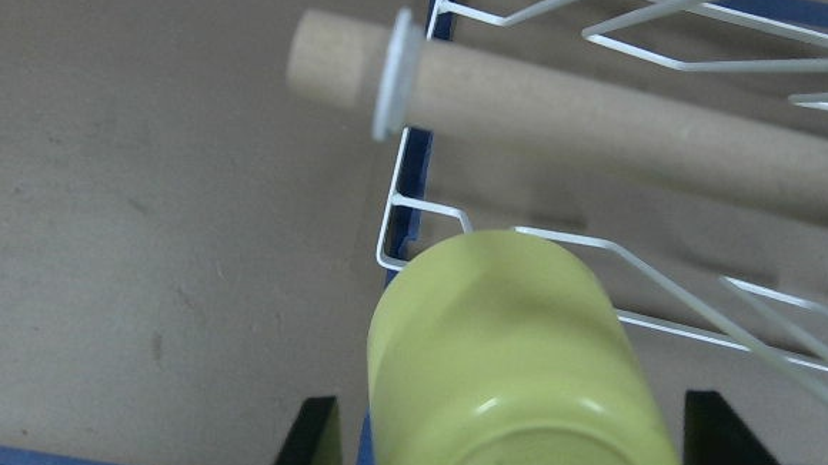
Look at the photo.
Looking from the camera, where would a wedge on the wooden dowel stop it from drifting sideways into the cup, left or right?
(A) right (B) left
B
With sorted(objs, key=lambda o: o.x), would the wooden dowel appear before or after a detection at the image's centre column?
(A) before (B) after
B
Picture a shutter sliding up over the image from the bottom. Which gets covered first: the cup or the wooden dowel?
(A) the wooden dowel (B) the cup
B
